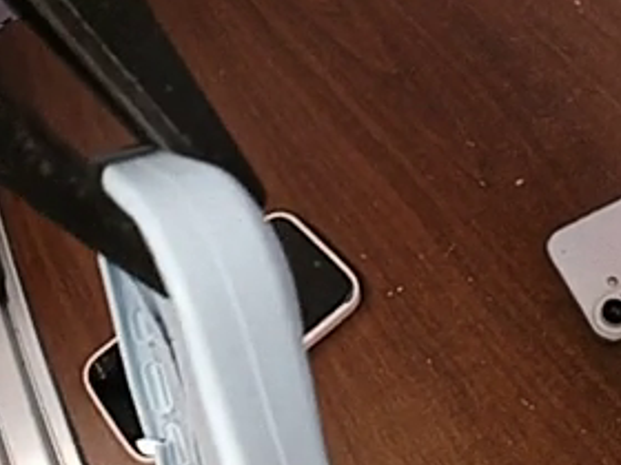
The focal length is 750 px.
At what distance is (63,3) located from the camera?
0.274 ft

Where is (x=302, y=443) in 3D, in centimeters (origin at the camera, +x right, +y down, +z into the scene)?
(-0.1, 2.1, 7.4)

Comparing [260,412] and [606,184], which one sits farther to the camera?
[606,184]

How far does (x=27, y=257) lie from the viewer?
460mm

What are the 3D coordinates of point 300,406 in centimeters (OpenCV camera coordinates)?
(-0.1, 1.7, 7.4)

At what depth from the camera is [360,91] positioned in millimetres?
473

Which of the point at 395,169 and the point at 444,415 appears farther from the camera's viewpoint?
the point at 395,169

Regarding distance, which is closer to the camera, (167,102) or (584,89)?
(167,102)

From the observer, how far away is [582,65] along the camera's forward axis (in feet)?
1.470

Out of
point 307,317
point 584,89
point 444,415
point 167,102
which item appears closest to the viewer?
point 167,102

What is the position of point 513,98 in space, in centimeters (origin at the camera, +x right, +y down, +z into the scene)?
(12.5, -8.1, 44.7)

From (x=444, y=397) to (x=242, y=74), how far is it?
25.7 centimetres

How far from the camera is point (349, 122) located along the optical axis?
462 mm

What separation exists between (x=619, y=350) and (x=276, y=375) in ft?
1.090

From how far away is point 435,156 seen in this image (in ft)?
1.438

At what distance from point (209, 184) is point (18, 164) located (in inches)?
1.14

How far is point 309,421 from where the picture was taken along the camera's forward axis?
0.244 ft

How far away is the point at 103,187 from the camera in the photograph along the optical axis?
0.094m

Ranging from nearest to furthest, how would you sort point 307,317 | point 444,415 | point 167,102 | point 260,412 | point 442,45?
point 260,412
point 167,102
point 444,415
point 307,317
point 442,45

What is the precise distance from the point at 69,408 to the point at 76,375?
20 mm

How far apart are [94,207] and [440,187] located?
0.349 meters

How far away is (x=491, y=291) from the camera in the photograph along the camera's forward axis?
1.281 feet

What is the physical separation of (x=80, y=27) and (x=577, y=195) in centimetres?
36.7
